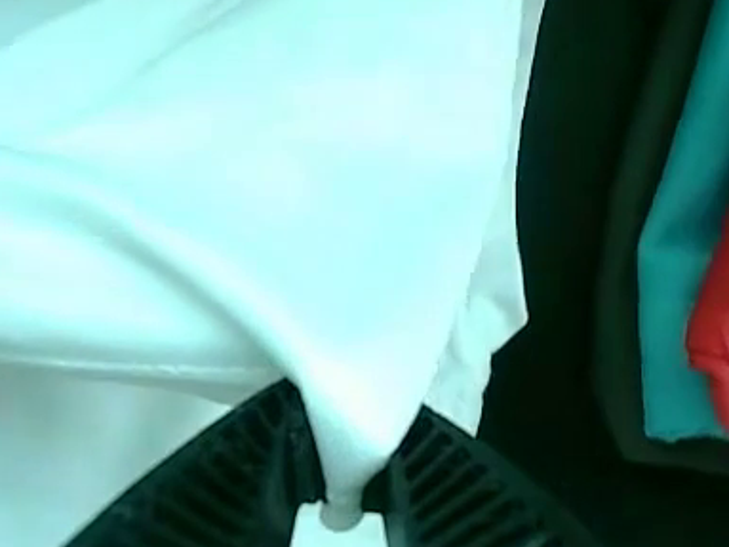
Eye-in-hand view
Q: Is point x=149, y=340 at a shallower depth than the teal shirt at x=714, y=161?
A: yes
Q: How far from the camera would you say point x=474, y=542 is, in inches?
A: ~3.8 inches
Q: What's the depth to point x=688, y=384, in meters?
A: ~0.203 meters
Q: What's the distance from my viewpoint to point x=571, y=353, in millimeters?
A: ~250 millimeters
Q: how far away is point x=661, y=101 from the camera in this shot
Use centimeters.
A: ~23.2 centimeters
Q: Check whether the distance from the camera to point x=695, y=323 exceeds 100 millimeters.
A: yes
